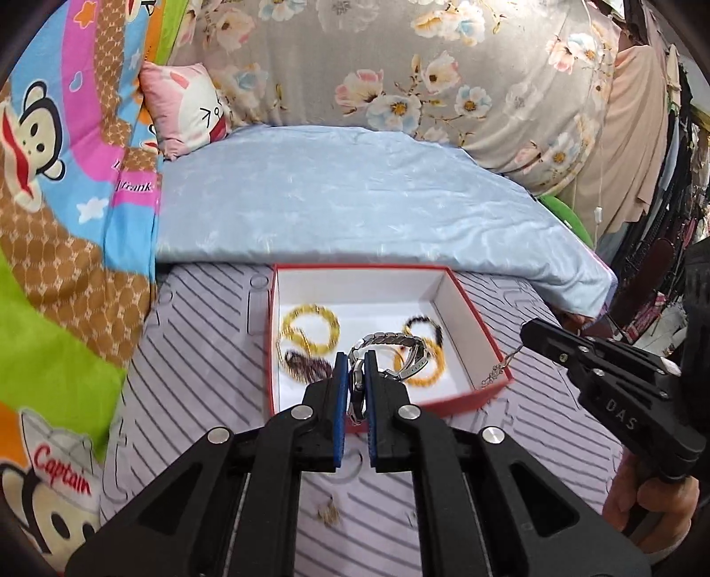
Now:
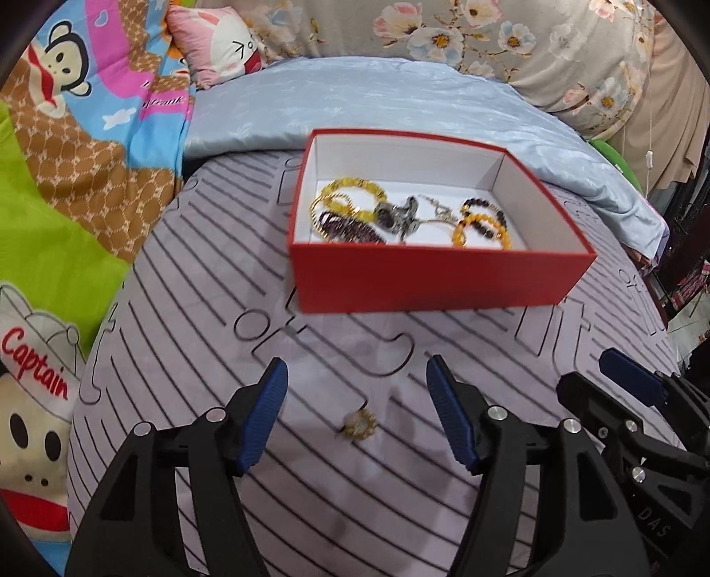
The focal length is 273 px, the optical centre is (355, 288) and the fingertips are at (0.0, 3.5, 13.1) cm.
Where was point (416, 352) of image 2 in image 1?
[364, 464]
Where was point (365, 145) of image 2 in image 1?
[320, 277]
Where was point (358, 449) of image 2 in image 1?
[330, 529]
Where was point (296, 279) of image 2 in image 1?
[271, 412]
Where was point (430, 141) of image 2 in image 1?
[377, 270]
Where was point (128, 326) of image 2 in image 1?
[140, 442]
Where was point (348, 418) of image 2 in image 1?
[320, 509]
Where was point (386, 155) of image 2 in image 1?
[339, 284]
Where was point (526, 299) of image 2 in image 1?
[452, 411]
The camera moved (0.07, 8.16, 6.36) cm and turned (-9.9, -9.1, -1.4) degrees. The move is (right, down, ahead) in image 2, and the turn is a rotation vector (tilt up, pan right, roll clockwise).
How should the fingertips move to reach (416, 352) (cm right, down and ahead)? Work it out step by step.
Match in image 1: (364, 464)
Lens distortion: too large to triangulate
Estimated depth ≈ 17.4 cm
Right of the camera ≈ 4.0 cm
Down from the camera ≈ 4.2 cm
From the fingertips = (right, down, depth) - fingertips = (4.0, 4.2, 17.4) - (0.0, 3.5, 13.1) = (4.0, 0.7, 4.3) cm
If I closed now, would that point be between the fingertips? no
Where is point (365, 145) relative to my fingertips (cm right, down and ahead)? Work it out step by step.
Match in image 1: (320, 277)
Lens distortion: too large to triangulate
Estimated depth ≈ 26.4 cm
Right of the camera ≈ 1.1 cm
Down from the camera ≈ -15.2 cm
From the fingertips = (right, down, depth) - fingertips = (1.1, -15.2, 26.4) - (0.0, 3.5, 13.1) = (1.1, -18.7, 13.3) cm
If I closed now, would that point be between the fingertips? no
